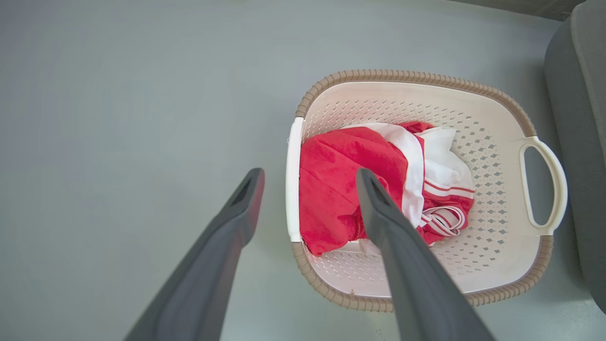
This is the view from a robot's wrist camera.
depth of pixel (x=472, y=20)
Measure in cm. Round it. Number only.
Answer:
44
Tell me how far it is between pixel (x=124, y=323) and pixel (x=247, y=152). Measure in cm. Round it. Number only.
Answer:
26
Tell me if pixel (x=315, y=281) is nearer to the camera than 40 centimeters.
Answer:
yes
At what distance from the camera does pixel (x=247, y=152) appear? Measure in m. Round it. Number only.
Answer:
0.33
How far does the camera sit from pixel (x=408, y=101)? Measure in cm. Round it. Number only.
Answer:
28
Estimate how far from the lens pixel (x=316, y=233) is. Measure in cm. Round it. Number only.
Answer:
25
